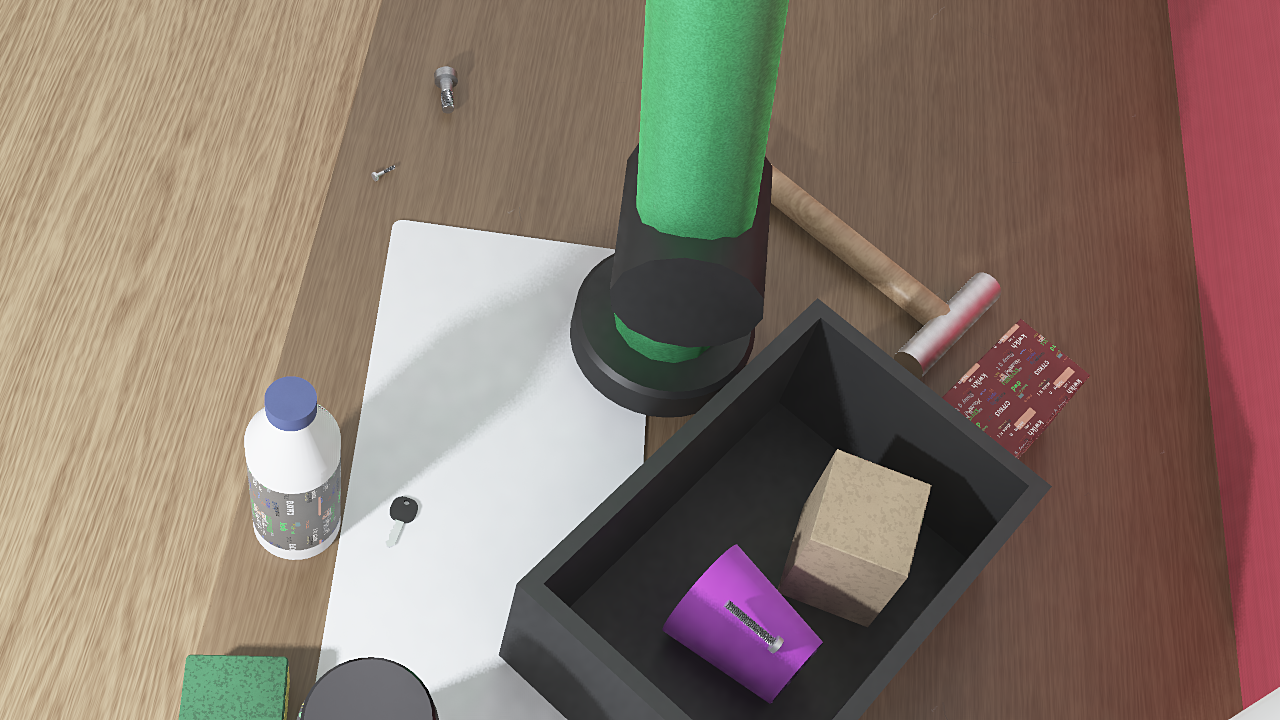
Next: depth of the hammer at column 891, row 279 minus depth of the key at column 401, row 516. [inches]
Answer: roughly 6.1 inches
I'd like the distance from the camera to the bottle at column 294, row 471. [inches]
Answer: roughly 35.7 inches
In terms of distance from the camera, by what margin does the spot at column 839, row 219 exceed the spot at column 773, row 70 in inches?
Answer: roughly 13.5 inches
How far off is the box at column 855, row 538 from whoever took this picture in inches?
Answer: roughly 38.6 inches
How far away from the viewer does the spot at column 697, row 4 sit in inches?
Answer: roughly 31.4 inches
